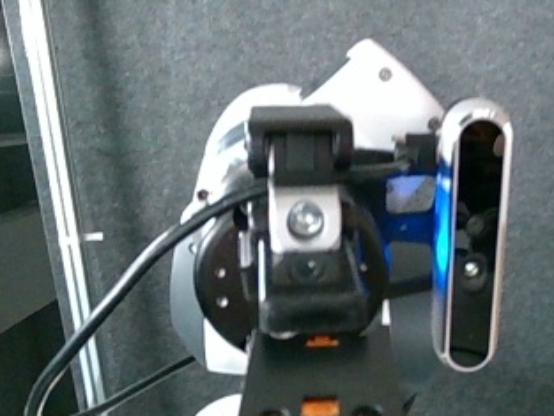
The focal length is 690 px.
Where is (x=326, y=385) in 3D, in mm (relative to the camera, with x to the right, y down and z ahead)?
(11, 37, 144)

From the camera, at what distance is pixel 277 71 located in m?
1.436

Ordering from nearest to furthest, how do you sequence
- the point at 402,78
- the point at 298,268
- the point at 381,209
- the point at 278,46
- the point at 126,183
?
1. the point at 298,268
2. the point at 381,209
3. the point at 402,78
4. the point at 278,46
5. the point at 126,183

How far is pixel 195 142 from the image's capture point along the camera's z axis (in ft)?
4.899

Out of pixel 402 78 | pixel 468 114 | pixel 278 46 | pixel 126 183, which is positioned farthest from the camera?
pixel 126 183

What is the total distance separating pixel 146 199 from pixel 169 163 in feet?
0.306

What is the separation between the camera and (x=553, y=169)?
1.357 m

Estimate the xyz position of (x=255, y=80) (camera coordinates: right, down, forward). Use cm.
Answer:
(-4.0, -26.5, 144.9)

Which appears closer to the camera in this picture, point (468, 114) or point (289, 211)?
point (289, 211)

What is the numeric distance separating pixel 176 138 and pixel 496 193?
126.3 centimetres

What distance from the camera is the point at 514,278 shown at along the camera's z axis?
4.633 ft

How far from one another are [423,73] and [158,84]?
554 mm

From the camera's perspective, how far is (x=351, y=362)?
0.153m

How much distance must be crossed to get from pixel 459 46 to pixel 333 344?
1300 millimetres

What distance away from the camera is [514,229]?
1.394 m

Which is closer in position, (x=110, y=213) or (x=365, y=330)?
(x=365, y=330)

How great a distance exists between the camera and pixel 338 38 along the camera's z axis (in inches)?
55.12

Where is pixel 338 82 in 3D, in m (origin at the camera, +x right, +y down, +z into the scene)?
(0.030, -0.061, 0.330)

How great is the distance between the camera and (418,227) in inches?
12.50

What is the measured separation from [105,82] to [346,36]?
514 millimetres

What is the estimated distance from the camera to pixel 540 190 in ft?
4.491

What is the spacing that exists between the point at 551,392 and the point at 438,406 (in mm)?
253

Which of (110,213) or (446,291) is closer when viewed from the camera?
(446,291)
